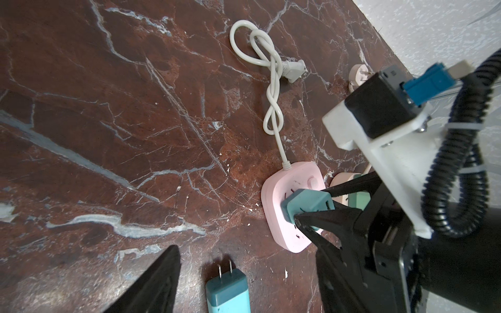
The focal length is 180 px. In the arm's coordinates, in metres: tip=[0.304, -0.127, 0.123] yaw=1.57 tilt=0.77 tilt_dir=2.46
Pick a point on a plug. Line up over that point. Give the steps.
Plug: pixel (294, 68)
Going straight down, the gripper lands at: (192, 216)
Error right in the image ≈ 0.127 m
Error up in the image ≈ 0.179 m
Image right, in the arm's axes = (cos(yaw), sin(yaw)) = (cos(1.57), sin(1.57)) = (0.001, 1.000)
Image up, in the arm's axes = (-sin(yaw), cos(yaw)) = (-1.000, 0.001)
Move = error right × image right + error up × image up = 0.127 × (0.001, 1.000) + 0.179 × (-1.000, 0.001) = (-0.179, 0.127) m
Goal = tip + move = (0.304, -0.127) + (-0.179, 0.127) = (0.125, 0.000) m
Distance to move = √((-0.179)² + 0.127²) = 0.219 m
Lined up to begin with (within 0.02 m)? 0.219 ≥ 0.02, so no
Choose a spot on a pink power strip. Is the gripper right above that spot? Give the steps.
Pink power strip: pixel (303, 176)
Going straight down, the gripper lands at: (192, 216)
Error right in the image ≈ 0.137 m
Error up in the image ≈ 0.039 m
Image right, in the arm's axes = (cos(yaw), sin(yaw)) = (cos(1.57), sin(1.57)) = (0.001, 1.000)
Image up, in the arm's axes = (-sin(yaw), cos(yaw)) = (-1.000, 0.001)
Move = error right × image right + error up × image up = 0.137 × (0.001, 1.000) + 0.039 × (-1.000, 0.001) = (-0.039, 0.137) m
Goal = tip + move = (0.304, -0.127) + (-0.039, 0.137) = (0.265, 0.010) m
Distance to move = √((-0.039)² + 0.137²) = 0.142 m
Lined up (within 0.02 m)? 0.142 ≥ 0.02, so no
